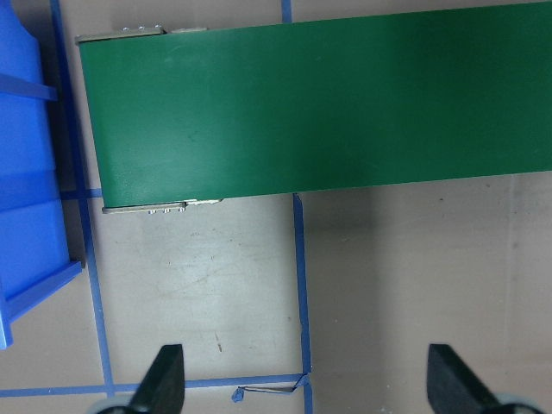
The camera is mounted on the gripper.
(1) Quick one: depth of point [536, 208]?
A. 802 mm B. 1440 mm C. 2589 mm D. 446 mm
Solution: D.
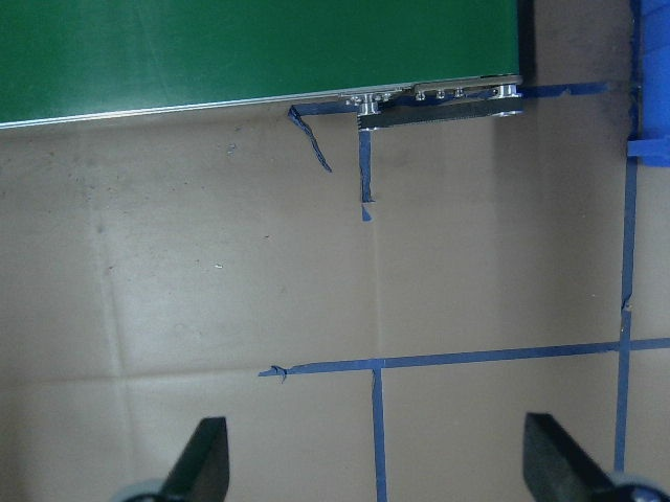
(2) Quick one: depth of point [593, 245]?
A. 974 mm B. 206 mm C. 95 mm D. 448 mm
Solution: D.
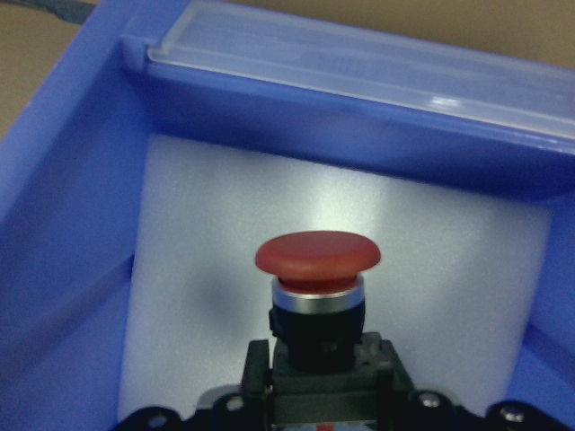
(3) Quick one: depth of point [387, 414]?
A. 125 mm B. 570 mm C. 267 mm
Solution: A.
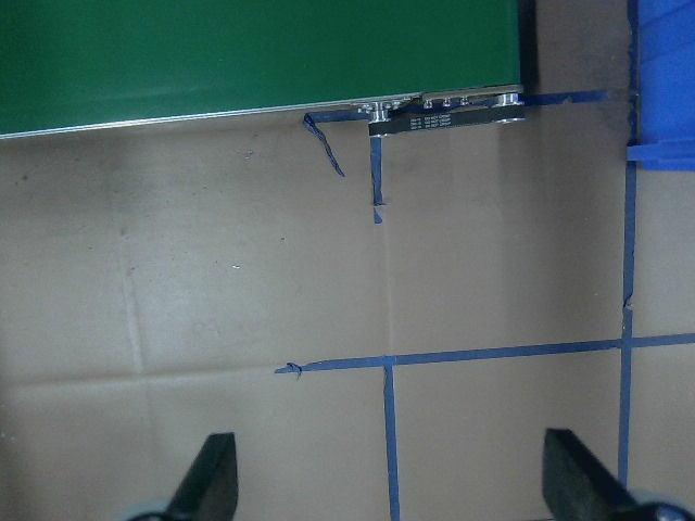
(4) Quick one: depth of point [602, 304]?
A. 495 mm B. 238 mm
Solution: A.
